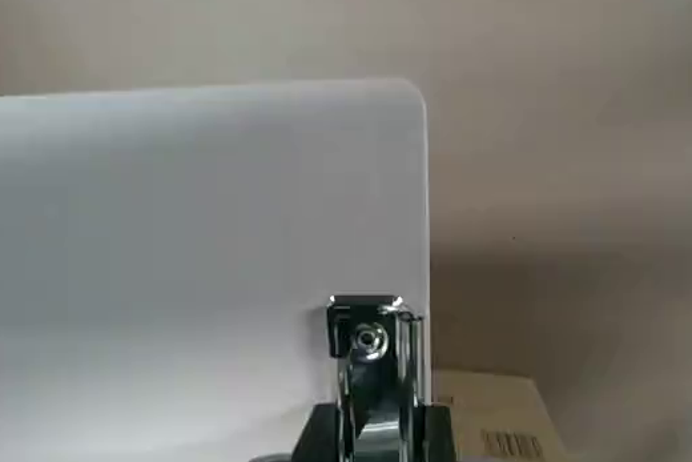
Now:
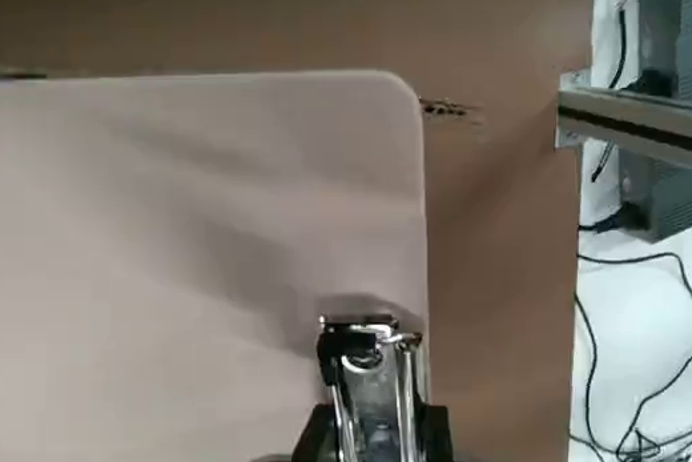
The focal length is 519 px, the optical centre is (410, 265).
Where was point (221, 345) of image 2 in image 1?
out of view
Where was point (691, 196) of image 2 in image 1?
out of view
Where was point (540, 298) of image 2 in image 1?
out of view
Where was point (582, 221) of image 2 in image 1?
out of view
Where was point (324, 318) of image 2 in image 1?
moved
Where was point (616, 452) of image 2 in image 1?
out of view
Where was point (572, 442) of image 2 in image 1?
out of view
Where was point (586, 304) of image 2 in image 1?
out of view
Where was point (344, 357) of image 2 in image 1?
moved
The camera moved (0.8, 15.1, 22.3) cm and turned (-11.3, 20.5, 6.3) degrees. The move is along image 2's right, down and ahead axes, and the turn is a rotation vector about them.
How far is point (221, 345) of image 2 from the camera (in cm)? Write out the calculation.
Match in image 1: out of view, so can't triangulate
Depth ≈ 16.3 cm
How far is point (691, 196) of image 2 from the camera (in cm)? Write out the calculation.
Match in image 1: out of view, so can't triangulate
Depth ≈ 58.2 cm
